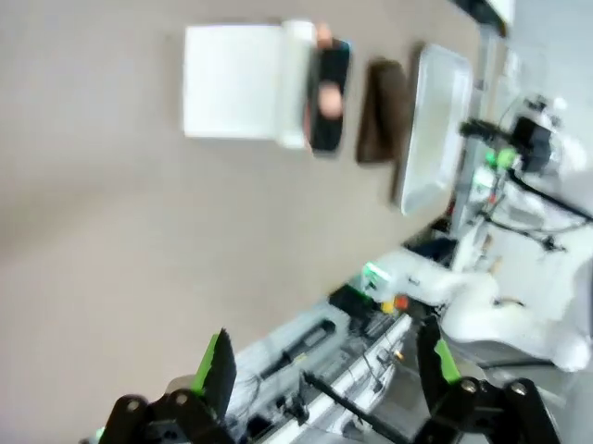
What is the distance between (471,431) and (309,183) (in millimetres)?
395

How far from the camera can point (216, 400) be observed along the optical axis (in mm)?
106

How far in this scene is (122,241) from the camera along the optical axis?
0.942ft

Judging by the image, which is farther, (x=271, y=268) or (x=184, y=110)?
(x=271, y=268)

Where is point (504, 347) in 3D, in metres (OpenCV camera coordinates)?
(2.475, 1.432, 3.291)

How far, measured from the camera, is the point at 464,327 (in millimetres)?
769

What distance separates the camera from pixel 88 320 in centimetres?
28.2

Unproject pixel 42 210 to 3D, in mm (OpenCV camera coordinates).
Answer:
(-207, -14, 219)

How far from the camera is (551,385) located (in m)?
2.73

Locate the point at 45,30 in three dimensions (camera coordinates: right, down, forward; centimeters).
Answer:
(-18.5, -14.6, 16.6)

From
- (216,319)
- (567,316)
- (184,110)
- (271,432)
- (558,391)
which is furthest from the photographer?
(558,391)

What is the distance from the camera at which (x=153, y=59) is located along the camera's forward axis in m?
0.24

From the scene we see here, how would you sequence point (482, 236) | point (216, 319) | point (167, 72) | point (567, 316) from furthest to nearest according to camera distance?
point (482, 236), point (567, 316), point (216, 319), point (167, 72)

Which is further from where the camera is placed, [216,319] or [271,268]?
[271,268]

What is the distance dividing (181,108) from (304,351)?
77.5 cm

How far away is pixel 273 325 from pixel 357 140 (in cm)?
31.9

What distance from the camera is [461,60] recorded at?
64.9 cm

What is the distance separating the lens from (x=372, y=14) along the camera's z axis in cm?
41.4

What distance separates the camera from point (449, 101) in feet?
2.36

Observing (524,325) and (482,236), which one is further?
(482,236)

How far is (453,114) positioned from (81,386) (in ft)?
2.99

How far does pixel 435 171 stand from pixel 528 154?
1.159ft

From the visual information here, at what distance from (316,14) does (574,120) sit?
3402 millimetres
